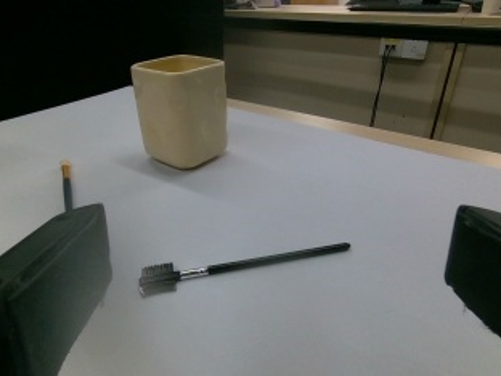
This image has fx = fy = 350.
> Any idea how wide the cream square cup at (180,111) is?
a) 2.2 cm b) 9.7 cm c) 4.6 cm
b
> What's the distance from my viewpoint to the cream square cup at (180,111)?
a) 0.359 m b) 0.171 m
a
